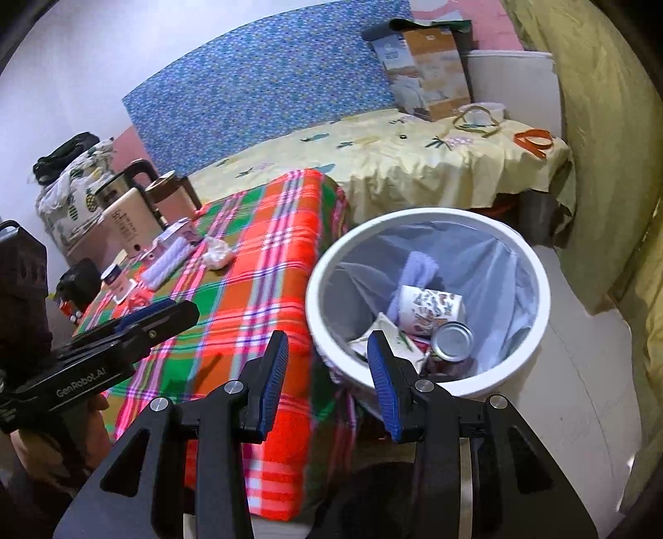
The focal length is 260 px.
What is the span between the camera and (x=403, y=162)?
25.03 inches

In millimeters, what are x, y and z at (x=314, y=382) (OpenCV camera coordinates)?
(-9, 98, 218)

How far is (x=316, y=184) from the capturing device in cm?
49.3

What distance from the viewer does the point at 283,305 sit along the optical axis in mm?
253

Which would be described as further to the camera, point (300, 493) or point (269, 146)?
point (269, 146)

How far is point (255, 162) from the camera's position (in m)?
1.156

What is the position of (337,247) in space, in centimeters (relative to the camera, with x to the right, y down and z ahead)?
(1.5, -3.2, 29.3)

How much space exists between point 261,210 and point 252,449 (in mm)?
393

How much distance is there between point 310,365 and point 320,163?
0.754 metres

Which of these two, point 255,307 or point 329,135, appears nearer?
point 255,307

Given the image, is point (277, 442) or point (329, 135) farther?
point (329, 135)

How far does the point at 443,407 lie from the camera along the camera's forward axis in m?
0.063

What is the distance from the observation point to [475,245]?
0.269 meters

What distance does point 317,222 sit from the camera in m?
0.392

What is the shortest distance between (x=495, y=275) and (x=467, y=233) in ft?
0.204

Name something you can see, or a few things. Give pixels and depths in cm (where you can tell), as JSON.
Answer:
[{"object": "cream paper wrapper", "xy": [388, 331]}, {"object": "patterned paper cup", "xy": [431, 307], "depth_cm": 28.8}, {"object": "tin can", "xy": [453, 341], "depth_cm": 24.4}, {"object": "white bin", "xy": [535, 265], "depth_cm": 18.2}, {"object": "plaid-covered table", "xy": [257, 257], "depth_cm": 33.4}, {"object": "crumpled white tissue", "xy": [216, 254], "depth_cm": 32.5}]

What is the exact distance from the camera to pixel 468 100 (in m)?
0.935

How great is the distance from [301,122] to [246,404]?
1.613m
